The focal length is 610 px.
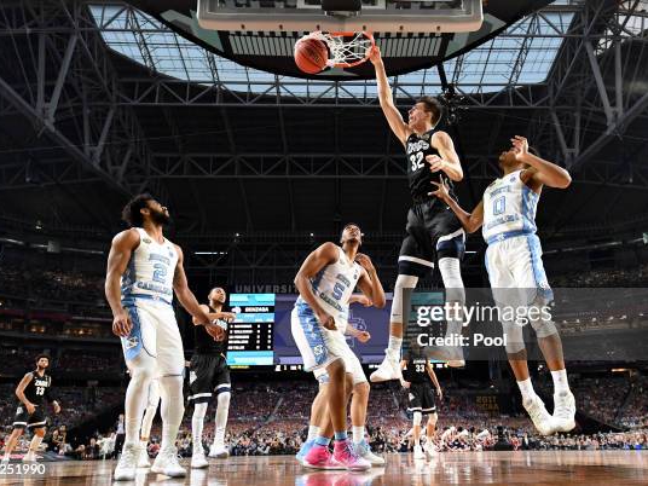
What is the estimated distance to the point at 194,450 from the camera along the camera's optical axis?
7219mm

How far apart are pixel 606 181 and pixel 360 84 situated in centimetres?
1124

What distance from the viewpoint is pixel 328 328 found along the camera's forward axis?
492 cm

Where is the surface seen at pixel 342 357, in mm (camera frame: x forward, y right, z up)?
(5365, 164, -999)

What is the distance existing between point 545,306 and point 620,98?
15.1m

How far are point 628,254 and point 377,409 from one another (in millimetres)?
15202

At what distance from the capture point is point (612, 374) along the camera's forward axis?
33473mm

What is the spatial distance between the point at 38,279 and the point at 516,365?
33664 mm

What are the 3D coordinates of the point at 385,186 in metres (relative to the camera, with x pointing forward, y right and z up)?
(27.50, 2.74, 2.52)

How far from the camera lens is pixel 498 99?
23885 millimetres

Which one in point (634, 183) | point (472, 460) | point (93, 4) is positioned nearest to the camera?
point (472, 460)

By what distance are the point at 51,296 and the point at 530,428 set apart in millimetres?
25202

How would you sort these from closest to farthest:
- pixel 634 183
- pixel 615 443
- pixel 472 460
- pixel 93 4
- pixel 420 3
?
pixel 420 3
pixel 472 460
pixel 93 4
pixel 615 443
pixel 634 183

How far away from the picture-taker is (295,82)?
71.2 feet

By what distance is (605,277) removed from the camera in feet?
102

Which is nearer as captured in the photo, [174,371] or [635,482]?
[635,482]

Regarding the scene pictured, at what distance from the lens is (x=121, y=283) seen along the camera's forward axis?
4.86m

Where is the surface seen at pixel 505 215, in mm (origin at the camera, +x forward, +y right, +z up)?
(4568, 1362, 203)

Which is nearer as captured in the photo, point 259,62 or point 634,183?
point 259,62

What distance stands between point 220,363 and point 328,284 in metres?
3.59

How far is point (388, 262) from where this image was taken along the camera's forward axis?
31.7 m

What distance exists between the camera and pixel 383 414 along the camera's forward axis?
1168 inches
